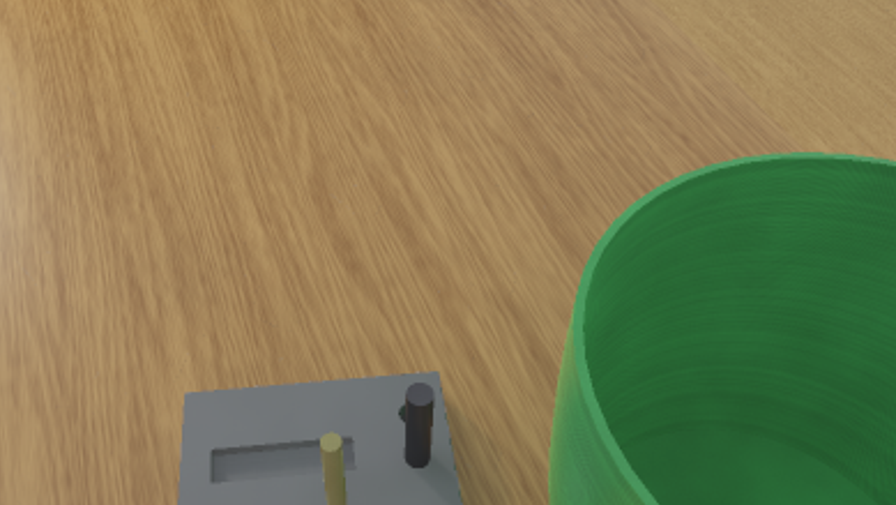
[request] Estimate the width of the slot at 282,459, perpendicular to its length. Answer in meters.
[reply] 0.014
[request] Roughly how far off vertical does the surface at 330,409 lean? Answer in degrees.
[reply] 90
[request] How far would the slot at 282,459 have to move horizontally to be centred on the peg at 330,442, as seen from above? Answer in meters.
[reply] 0.037
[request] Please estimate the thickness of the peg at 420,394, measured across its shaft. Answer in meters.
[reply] 0.010
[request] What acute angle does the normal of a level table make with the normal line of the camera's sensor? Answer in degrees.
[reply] 46
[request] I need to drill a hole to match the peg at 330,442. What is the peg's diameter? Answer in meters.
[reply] 0.007
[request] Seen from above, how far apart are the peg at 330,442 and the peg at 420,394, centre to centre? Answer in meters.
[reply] 0.041
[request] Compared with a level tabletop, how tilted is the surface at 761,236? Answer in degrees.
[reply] 88
